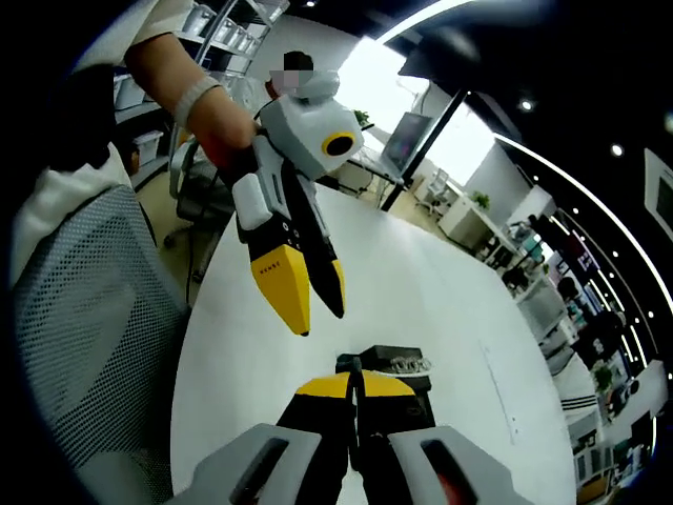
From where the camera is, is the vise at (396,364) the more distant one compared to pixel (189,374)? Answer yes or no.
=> yes
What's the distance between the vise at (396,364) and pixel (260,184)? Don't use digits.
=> twenty-three centimetres
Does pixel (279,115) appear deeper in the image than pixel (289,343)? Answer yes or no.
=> no
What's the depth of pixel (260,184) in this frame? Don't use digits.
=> twelve centimetres
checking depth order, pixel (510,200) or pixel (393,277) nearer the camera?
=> pixel (393,277)
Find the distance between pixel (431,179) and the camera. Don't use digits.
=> four hundred forty centimetres
